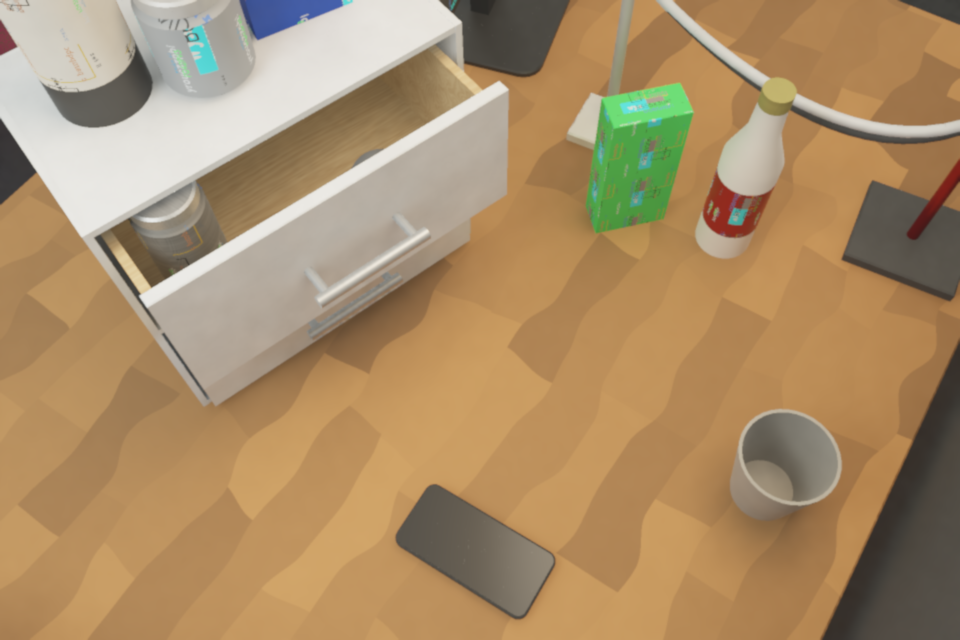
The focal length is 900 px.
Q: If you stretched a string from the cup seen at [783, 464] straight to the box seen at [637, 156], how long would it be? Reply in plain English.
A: That's roughly 33.2 centimeters.
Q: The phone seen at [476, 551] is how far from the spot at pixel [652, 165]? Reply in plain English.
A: Looks like 42.2 centimeters.
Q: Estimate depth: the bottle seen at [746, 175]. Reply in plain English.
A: Somewhere near 86.8 centimeters.
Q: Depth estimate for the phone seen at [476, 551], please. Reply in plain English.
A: It's 83.2 centimeters away.
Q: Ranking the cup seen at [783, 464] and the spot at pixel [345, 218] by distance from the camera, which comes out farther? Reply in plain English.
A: Farther: the cup seen at [783, 464]
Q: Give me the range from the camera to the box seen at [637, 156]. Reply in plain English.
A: It's roughly 90.0 centimeters from the lens.
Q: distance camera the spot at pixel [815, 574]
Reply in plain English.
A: The spot at pixel [815, 574] sits about 82.5 centimeters away.
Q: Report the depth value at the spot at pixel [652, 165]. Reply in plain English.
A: Maybe 92.0 centimeters.
